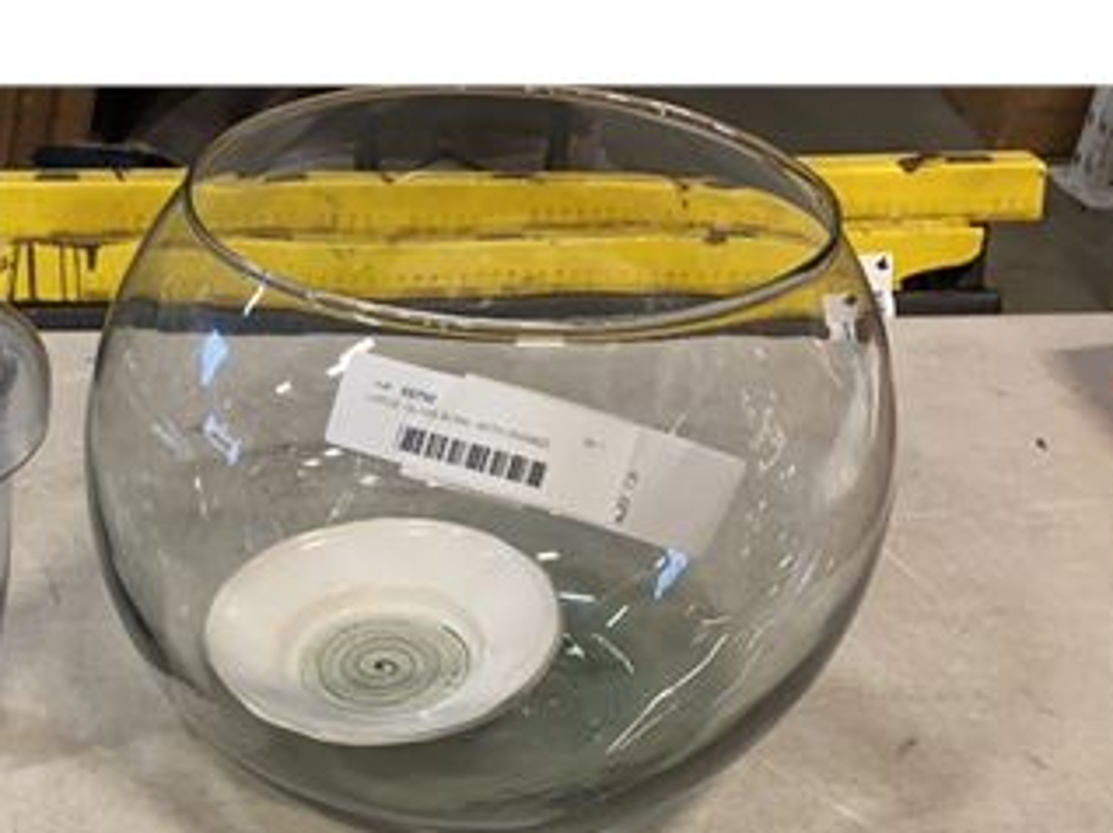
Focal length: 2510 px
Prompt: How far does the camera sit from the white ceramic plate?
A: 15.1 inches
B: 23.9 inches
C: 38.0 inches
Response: C

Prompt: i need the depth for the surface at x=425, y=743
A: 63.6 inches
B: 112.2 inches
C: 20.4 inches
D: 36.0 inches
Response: D

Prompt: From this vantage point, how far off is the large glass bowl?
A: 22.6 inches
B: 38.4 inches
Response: B

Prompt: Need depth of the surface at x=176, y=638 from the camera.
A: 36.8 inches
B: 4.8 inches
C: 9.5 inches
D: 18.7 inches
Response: A

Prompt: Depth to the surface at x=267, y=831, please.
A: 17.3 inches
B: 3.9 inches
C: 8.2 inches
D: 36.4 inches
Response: D

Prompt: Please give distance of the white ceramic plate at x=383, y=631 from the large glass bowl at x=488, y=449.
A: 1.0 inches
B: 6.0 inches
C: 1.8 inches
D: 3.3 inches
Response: D

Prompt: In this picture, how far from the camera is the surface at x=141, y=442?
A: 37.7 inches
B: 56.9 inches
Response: A

